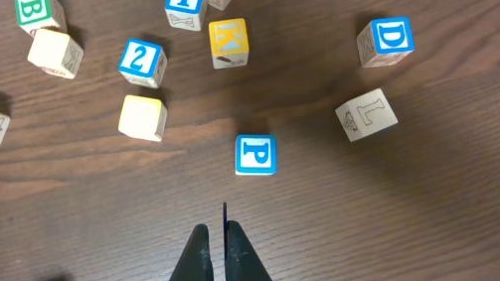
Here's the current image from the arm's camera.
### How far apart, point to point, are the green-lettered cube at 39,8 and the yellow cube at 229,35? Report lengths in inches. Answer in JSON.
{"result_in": 6.6}

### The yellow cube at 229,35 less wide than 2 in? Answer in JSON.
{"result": true}

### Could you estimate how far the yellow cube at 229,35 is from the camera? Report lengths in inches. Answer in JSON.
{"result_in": 10.4}

